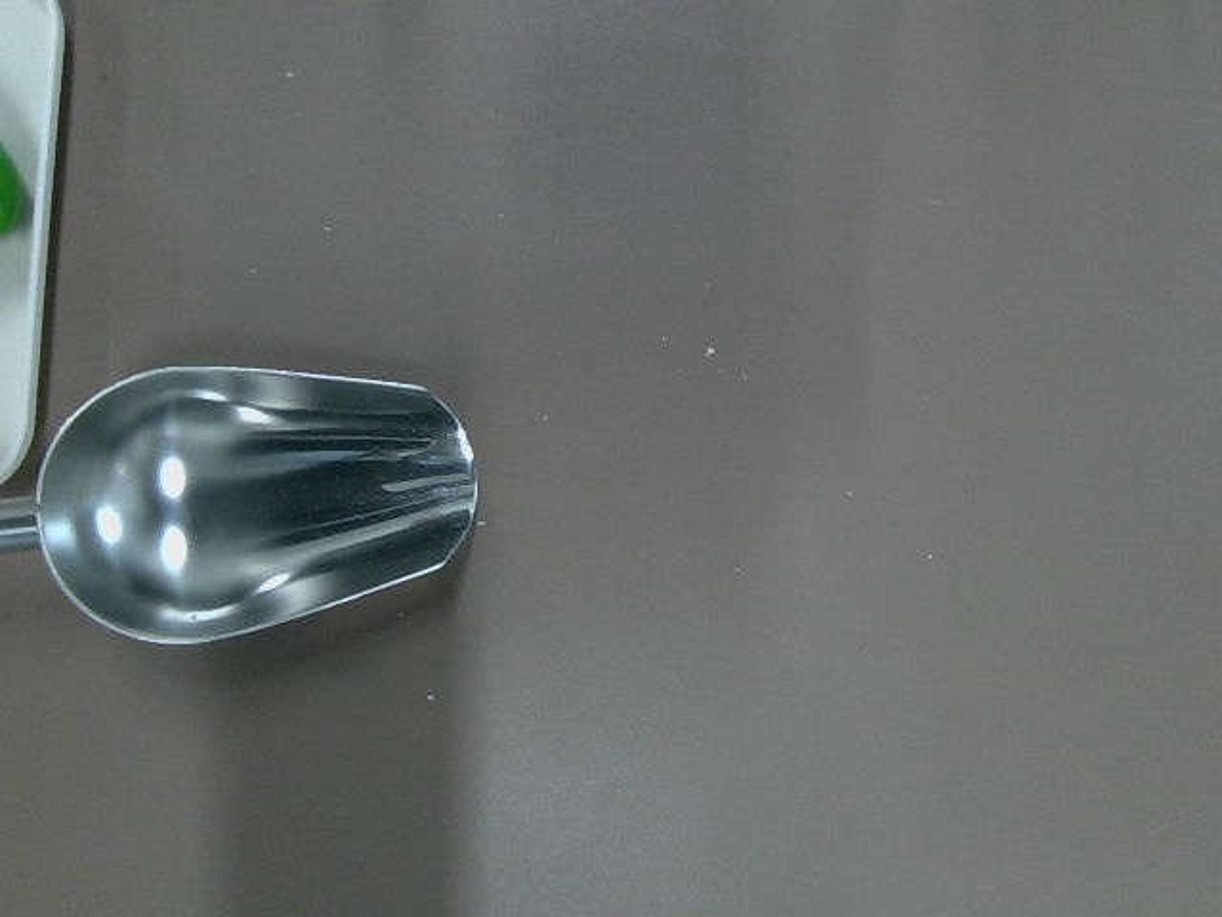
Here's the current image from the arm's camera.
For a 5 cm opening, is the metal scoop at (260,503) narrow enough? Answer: No
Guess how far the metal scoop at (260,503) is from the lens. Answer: 13.0 in
